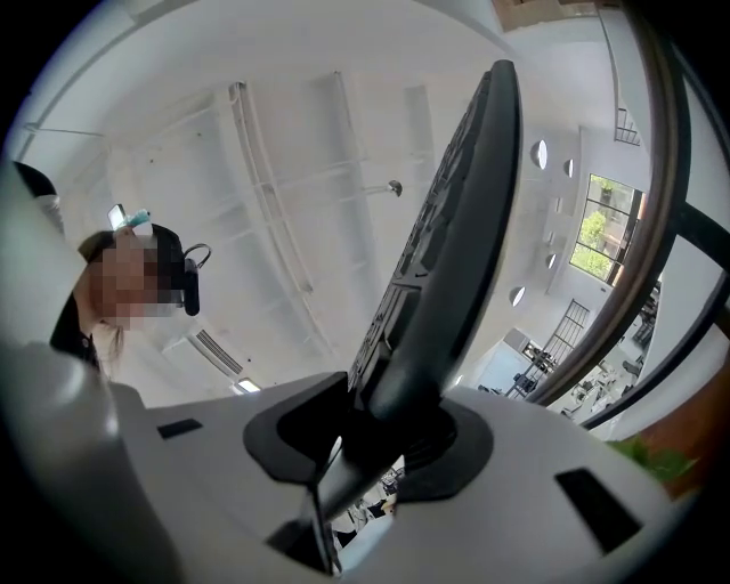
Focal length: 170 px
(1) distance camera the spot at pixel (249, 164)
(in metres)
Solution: around 1.439 metres
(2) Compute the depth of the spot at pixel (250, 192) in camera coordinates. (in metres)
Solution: around 1.594 metres
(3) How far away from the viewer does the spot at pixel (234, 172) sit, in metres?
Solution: around 1.407 metres
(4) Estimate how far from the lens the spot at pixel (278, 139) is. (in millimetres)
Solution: around 1459 millimetres
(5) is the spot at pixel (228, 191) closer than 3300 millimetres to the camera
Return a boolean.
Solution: true
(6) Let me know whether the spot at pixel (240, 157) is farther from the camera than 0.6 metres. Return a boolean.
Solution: true
